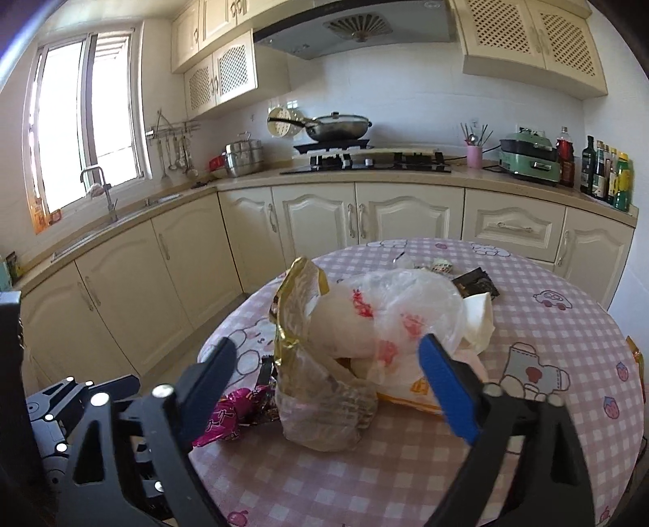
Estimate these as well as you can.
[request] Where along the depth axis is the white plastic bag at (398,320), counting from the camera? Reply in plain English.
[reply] 178 millimetres from the camera.
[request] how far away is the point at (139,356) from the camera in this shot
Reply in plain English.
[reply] It's roughly 935 millimetres from the lens.
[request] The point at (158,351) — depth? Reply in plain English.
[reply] The point at (158,351) sits about 1047 millimetres away.
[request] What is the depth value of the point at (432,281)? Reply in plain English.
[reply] The camera is 182 millimetres from the point at (432,281).
